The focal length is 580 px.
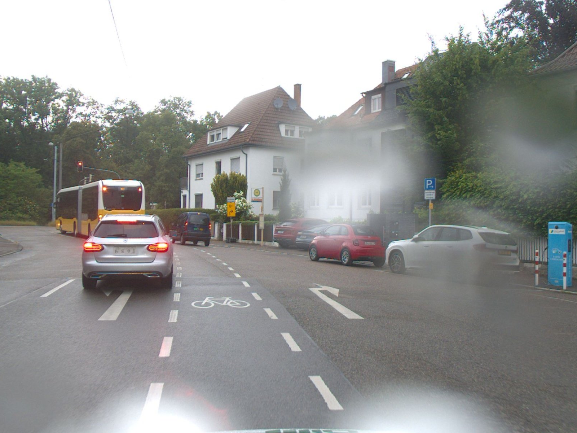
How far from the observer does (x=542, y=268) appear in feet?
55.2

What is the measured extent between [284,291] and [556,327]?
15.3 ft

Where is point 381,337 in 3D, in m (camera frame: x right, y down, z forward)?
(1.12, 1.38, 7.02)

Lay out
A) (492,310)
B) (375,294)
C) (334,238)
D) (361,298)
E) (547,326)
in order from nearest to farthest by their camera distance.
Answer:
1. (547,326)
2. (492,310)
3. (361,298)
4. (375,294)
5. (334,238)

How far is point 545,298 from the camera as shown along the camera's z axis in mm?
12081

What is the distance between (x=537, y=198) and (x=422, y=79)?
8138 mm

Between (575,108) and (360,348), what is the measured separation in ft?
68.0

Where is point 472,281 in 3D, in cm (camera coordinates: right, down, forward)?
(496, 167, 1575)

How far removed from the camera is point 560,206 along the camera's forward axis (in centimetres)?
1868

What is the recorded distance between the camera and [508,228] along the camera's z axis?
1668 cm

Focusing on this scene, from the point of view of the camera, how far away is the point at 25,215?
7052 centimetres

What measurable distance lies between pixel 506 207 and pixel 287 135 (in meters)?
33.3

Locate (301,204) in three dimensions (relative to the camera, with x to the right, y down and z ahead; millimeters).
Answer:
(948, -886, 43360)

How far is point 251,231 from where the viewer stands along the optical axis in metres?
37.6

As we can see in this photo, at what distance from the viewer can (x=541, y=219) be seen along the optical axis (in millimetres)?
19294

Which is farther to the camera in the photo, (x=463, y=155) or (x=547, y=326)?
(x=463, y=155)

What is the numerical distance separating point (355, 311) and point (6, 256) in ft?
54.6

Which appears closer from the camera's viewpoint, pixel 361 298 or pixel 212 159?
pixel 361 298

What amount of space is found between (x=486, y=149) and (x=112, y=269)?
17705mm

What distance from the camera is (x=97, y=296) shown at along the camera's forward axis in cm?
1012

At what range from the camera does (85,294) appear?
10250 mm

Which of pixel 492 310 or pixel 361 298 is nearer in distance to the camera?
pixel 492 310

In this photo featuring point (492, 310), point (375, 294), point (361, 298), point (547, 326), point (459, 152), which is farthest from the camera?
point (459, 152)
